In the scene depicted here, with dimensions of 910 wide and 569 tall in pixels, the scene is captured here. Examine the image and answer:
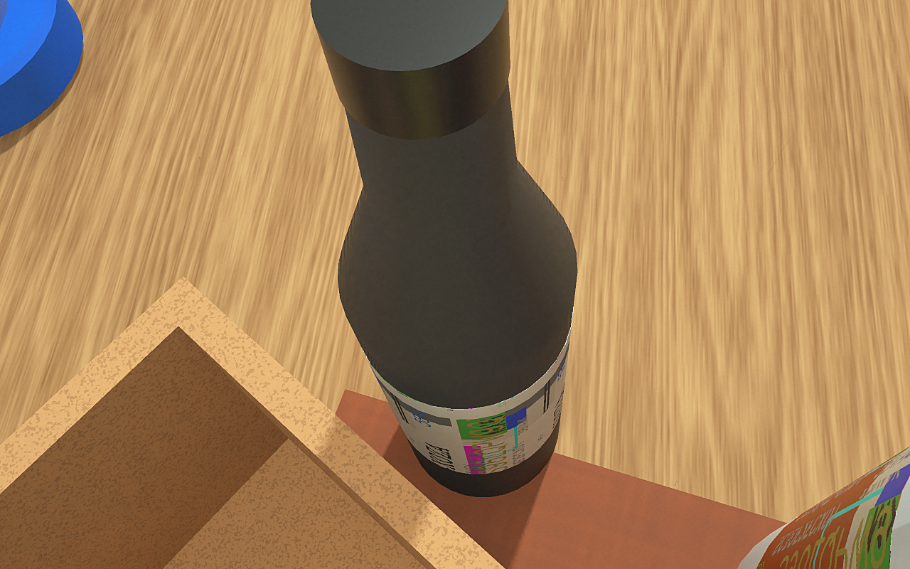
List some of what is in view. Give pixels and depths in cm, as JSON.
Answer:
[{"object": "bottle", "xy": [450, 240], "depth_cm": 16.6}]

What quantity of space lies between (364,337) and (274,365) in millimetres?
34

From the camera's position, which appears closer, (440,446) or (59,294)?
(440,446)

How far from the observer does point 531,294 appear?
18.9cm

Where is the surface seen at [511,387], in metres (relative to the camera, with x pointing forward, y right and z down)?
(0.212, 0.014, 0.026)

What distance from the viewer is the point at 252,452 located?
0.318 m

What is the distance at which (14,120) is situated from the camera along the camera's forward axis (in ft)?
1.340

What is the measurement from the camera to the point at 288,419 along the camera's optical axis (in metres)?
0.217

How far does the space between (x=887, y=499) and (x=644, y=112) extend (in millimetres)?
254

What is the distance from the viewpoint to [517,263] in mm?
181

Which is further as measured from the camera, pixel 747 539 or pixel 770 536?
pixel 747 539

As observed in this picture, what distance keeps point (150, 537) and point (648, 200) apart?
0.791 feet

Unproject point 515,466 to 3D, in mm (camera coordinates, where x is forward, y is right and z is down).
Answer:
(289, 21, 62)

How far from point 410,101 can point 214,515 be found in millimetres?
245

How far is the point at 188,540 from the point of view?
0.321 metres

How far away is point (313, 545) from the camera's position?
1.043ft

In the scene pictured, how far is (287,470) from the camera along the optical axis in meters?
0.331

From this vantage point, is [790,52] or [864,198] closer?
[864,198]
